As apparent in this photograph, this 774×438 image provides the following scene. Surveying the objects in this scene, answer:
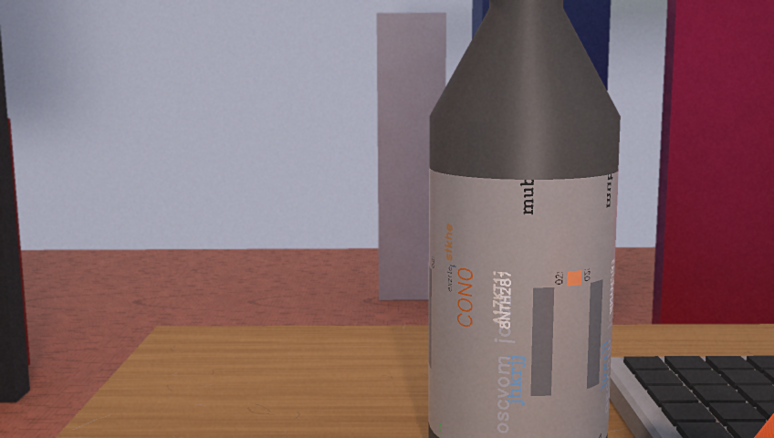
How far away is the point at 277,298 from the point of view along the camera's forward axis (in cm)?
379.5

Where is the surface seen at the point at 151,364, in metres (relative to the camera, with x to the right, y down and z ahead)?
(-0.121, 0.075, 0.447)

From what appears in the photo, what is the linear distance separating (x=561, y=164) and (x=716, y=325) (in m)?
0.27

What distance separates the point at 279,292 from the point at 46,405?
1418 mm

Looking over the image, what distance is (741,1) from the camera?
85.75 inches

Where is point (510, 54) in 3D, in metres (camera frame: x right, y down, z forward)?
(0.041, -0.055, 0.291)

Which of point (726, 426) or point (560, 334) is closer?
point (560, 334)

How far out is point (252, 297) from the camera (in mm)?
3828

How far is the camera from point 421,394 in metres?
0.40

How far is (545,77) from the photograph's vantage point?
28.7 cm

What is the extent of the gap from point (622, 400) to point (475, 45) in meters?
0.17

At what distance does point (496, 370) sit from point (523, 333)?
1.7 centimetres

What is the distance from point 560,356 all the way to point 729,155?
212.8cm

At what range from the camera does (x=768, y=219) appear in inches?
89.54

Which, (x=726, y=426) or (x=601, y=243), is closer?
(x=601, y=243)

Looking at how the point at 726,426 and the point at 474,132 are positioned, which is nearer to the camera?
the point at 474,132

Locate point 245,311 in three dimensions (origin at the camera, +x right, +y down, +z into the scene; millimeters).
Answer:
(-585, 384, 3601)

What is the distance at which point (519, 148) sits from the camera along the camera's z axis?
11.17 inches

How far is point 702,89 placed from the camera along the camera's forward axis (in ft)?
7.27

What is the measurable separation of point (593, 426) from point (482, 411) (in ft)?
0.14

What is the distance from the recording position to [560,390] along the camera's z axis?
0.30 m
